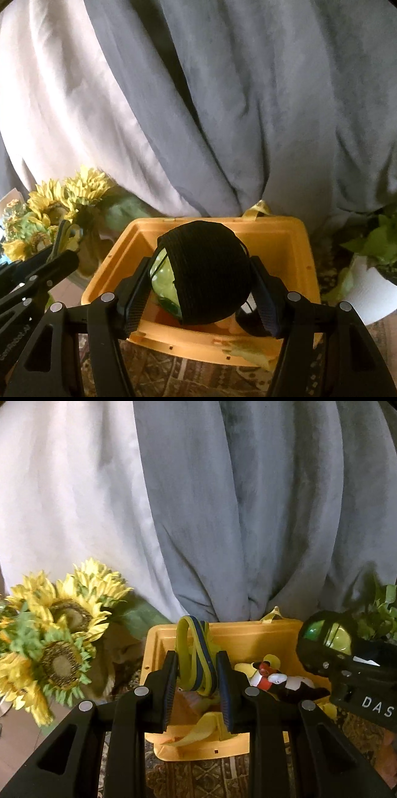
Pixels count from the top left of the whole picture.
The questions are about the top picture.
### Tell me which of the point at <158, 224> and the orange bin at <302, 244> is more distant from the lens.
The point at <158, 224> is the more distant one.

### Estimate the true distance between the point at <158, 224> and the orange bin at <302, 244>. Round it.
Roughly 24cm.

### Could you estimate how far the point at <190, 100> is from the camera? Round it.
The depth is 24cm.

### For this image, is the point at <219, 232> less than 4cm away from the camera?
No.

